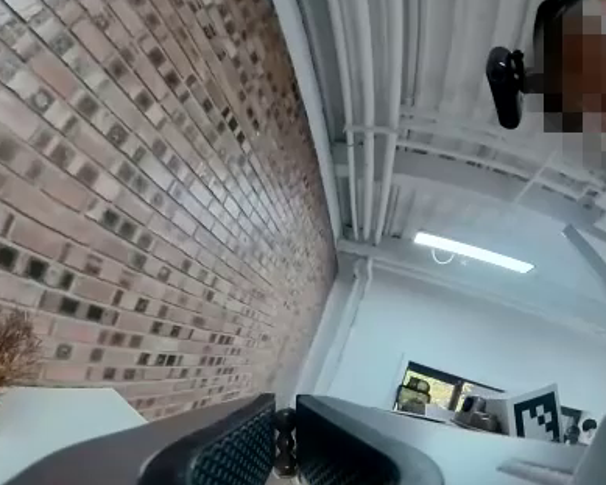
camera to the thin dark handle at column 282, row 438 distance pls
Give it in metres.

0.08 m

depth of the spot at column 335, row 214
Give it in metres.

2.65 m

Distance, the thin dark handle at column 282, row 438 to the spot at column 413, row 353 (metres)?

3.41 m

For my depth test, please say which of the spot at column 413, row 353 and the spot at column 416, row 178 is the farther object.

The spot at column 413, row 353

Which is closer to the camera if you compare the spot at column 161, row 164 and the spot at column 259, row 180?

The spot at column 161, row 164

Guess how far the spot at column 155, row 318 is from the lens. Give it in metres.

0.66 m

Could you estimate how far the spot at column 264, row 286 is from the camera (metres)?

1.38 m

